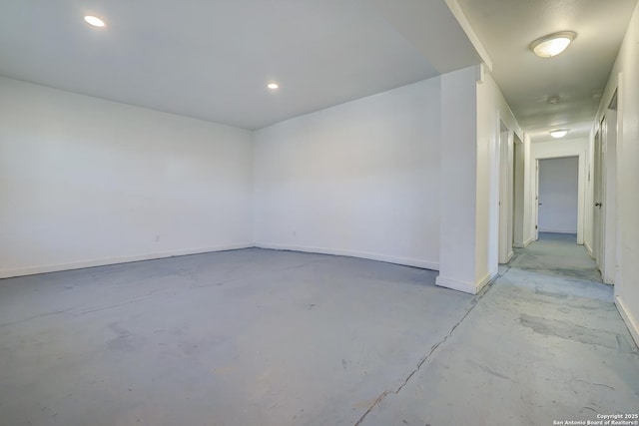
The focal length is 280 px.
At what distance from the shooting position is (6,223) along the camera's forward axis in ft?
13.2

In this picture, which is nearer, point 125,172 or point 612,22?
point 612,22

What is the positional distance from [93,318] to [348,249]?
146 inches

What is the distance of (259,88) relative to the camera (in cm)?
437

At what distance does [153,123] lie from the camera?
5367 mm

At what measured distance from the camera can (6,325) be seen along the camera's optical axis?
237cm

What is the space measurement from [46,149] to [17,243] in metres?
1.45

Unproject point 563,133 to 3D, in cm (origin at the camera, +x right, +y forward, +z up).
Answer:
(548, 635, 179)

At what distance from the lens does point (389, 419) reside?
4.29 ft

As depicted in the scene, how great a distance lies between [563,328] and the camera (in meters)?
2.24

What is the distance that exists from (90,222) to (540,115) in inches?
318

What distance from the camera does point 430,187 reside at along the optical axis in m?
4.15

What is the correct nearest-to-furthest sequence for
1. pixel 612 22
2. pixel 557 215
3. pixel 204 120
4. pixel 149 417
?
1. pixel 149 417
2. pixel 612 22
3. pixel 204 120
4. pixel 557 215

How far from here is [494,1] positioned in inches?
86.7

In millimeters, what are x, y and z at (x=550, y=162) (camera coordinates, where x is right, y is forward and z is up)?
(7611, 9312, 1677)

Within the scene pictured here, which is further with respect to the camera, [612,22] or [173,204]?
[173,204]

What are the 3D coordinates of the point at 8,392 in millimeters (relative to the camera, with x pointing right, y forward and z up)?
(-1670, 1519, -965)

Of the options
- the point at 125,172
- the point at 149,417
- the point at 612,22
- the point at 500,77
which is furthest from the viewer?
the point at 125,172

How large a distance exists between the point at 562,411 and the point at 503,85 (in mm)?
3903

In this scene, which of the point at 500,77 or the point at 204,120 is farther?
the point at 204,120

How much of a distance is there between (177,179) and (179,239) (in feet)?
4.03

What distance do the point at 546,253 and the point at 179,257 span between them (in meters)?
7.05

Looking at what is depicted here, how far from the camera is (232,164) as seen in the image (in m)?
6.60
